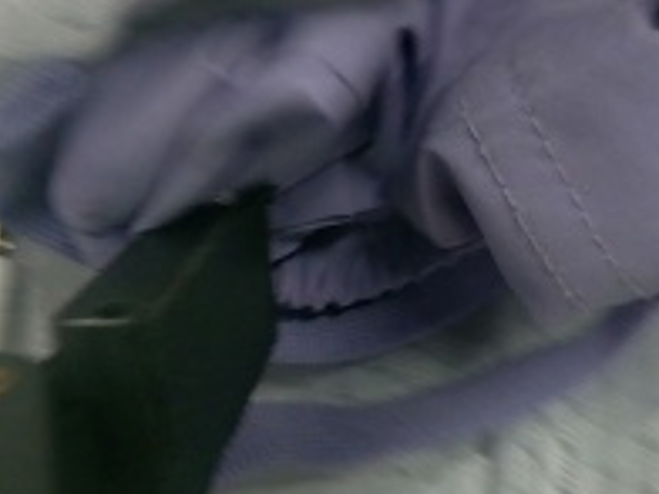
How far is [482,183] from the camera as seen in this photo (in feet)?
0.268

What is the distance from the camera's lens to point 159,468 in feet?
0.244

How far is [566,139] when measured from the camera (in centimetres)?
7.9

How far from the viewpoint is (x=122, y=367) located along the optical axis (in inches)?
2.86

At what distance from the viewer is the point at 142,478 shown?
0.075 meters

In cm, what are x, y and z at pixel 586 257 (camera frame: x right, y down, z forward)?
(2.9, 0.1, 7.9)

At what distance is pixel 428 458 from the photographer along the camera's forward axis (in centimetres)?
10.5

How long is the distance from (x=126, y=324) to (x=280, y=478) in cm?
10.8

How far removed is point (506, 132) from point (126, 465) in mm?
53

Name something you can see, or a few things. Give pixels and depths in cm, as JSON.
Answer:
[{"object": "lilac cloth", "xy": [566, 176], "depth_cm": 7.9}]

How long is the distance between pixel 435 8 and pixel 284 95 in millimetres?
24

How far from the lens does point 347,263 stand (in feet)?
0.356

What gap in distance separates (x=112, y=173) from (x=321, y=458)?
0.319ft

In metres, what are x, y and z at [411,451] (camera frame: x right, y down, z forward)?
(0.012, 0.030, 0.105)

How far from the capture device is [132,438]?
0.245 feet
